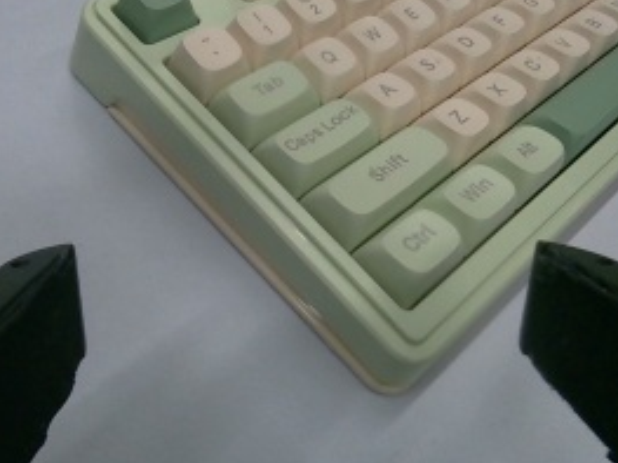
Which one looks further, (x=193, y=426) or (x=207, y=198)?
(x=207, y=198)

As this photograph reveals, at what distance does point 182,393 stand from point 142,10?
0.106 metres

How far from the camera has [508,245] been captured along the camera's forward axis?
134 millimetres

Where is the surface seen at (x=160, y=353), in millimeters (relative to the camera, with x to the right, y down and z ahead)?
(-38, 31, 125)

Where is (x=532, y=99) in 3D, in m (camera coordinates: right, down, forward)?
(0.066, -0.039, 0.161)

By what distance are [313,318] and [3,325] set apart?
0.269 feet

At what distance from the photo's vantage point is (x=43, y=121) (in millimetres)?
159

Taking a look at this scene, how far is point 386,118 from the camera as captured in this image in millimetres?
143

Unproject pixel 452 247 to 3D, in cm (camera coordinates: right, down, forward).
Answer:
(3.3, 0.4, 12.4)

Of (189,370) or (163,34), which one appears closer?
(189,370)

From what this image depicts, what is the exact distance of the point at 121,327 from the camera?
127mm

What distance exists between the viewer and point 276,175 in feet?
0.427

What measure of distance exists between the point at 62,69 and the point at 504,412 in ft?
0.576

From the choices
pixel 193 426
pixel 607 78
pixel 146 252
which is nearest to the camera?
pixel 193 426

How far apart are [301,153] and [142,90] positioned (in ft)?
0.167

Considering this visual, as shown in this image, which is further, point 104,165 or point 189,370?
point 104,165

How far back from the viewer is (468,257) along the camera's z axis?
13.0 centimetres

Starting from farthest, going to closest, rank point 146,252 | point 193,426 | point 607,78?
1. point 607,78
2. point 146,252
3. point 193,426

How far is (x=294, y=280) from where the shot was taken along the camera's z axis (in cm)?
13.0

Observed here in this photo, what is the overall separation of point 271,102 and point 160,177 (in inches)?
1.74

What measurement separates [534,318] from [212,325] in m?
0.076

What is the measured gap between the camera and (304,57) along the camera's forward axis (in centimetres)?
14.8

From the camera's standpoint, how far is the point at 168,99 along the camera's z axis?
5.41 inches
